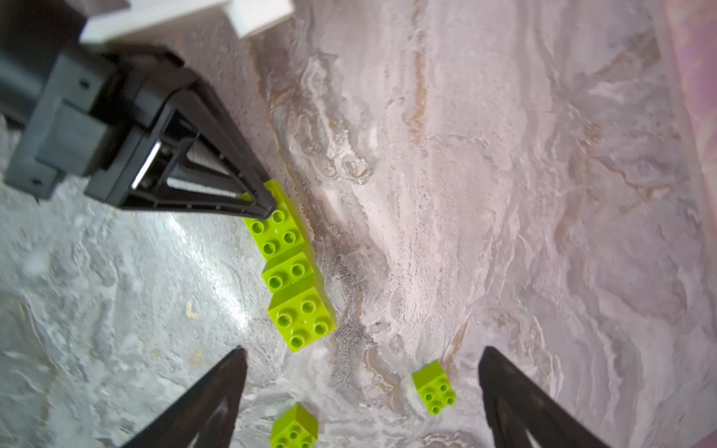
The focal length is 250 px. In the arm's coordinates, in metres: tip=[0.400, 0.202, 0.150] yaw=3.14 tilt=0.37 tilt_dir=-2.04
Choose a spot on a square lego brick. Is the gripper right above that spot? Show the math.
Square lego brick: at (302, 313)
Going straight down, the gripper lands at: (334, 256)
Offset right in the picture ≈ -0.025 m
Offset up in the picture ≈ -0.011 m
Picture right, in the arm's axes = (cos(yaw), sin(yaw)) = (cos(3.14), sin(3.14)) = (-1.000, 0.002)
Picture up, in the arm's axes = (-sin(yaw), cos(yaw)) = (-0.002, -1.000)
Move = offset right · picture right + offset up · picture up = -0.025 · (-1.000, 0.002) + (-0.011) · (-0.002, -1.000) = (0.025, 0.011) m
Goal = tip + move = (0.400, 0.202) + (0.025, 0.011) = (0.425, 0.213) m
Length of the move = √(0.025² + 0.011²) = 0.027 m
Lined up (within 0.02 m)? 0.027 ≥ 0.02, so no
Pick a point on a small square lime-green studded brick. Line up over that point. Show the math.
Small square lime-green studded brick: at (437, 392)
Going straight down, the gripper lands at: (334, 256)
Offset right in the picture ≈ 0.097 m
Offset up in the picture ≈ -0.126 m
Picture right, in the arm's axes = (cos(yaw), sin(yaw)) = (cos(3.14), sin(3.14)) = (-1.000, 0.002)
Picture up, in the arm's axes = (-sin(yaw), cos(yaw)) = (-0.002, -1.000)
Move = offset right · picture right + offset up · picture up = 0.097 · (-1.000, 0.002) + (-0.126) · (-0.002, -1.000) = (-0.097, 0.126) m
Goal = tip + move = (0.400, 0.202) + (-0.097, 0.126) = (0.303, 0.328) m
Length of the move = √((-0.097)² + 0.126²) = 0.159 m
Lined up to begin with (within 0.02 m)? 0.159 ≥ 0.02, so no
